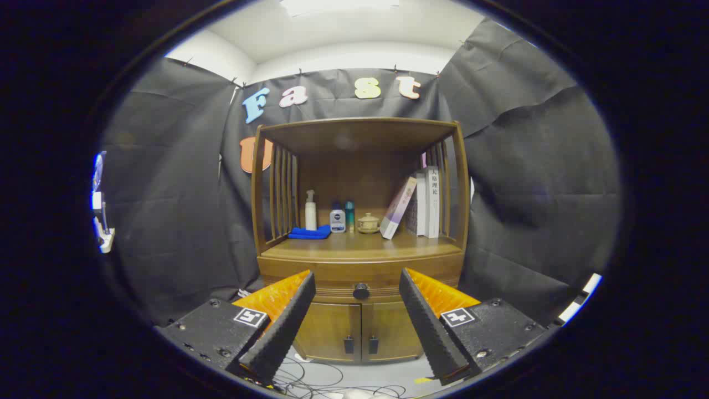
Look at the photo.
At which pixel can you see the white pump bottle, and how far away, in inches? -> x=311, y=211, 28.1 inches
Find the small lidded pot. Give the pixel, then the depth in inches. -> x=368, y=223, 26.7 inches
how far is point x=419, y=215 from point x=219, y=241 in real life
Report lengths in inches. Number only. -> 45.8
